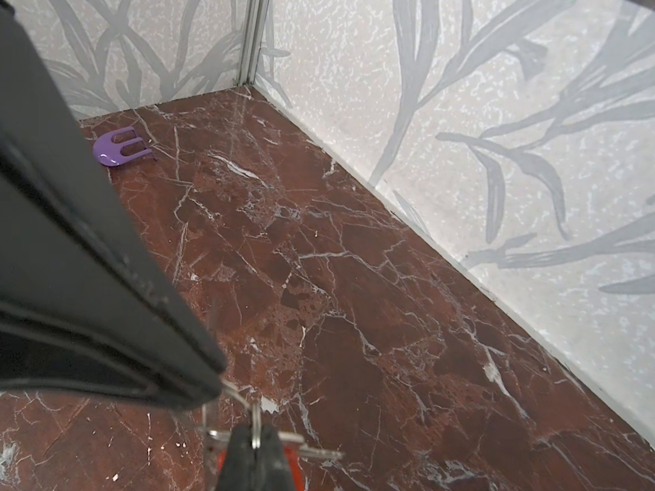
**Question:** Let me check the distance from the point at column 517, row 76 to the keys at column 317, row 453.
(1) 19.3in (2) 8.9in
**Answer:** 1

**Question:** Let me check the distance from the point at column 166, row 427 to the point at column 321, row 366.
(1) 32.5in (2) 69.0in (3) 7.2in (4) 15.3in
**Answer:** 3

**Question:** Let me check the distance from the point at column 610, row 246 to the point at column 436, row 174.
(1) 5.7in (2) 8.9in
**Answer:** 2

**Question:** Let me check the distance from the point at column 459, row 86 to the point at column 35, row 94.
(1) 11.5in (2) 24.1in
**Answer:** 2

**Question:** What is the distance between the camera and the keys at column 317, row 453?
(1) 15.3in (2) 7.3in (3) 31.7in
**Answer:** 1

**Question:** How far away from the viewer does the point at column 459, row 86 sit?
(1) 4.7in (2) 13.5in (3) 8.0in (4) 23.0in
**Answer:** 4

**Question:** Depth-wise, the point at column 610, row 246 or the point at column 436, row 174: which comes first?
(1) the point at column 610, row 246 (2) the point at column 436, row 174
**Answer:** 1

